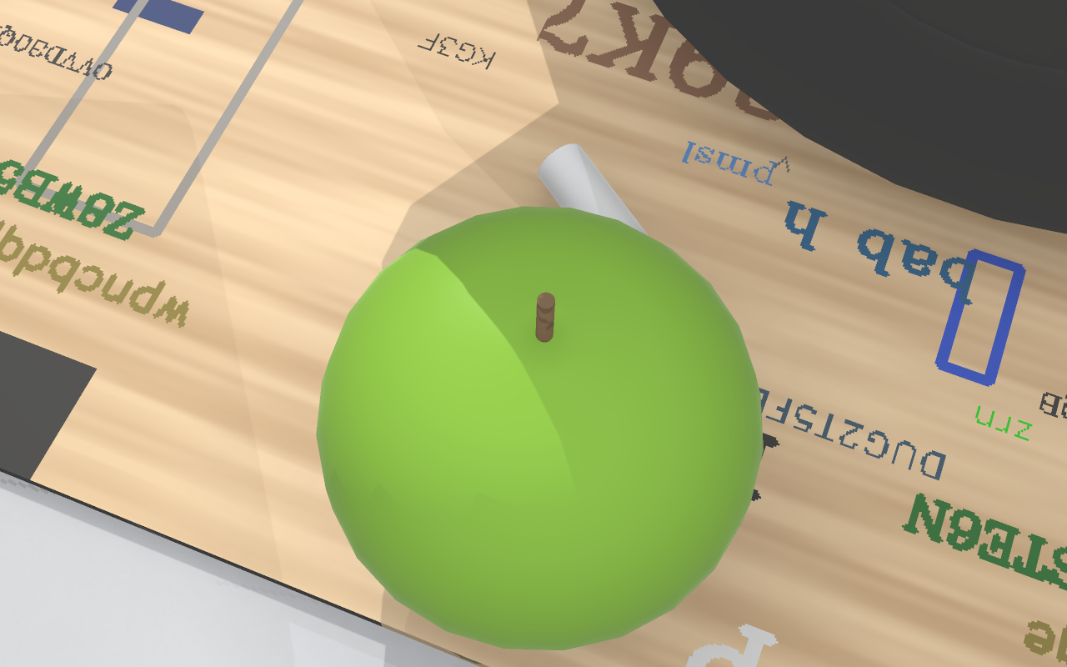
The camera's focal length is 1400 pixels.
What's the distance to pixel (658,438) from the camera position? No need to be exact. roughly 8 in
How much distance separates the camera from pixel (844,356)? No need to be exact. roughly 11 in
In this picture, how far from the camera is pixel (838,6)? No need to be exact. roughly 12 in
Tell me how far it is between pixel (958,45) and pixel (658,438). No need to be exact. roughly 6 in
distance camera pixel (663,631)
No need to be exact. roughly 10 in
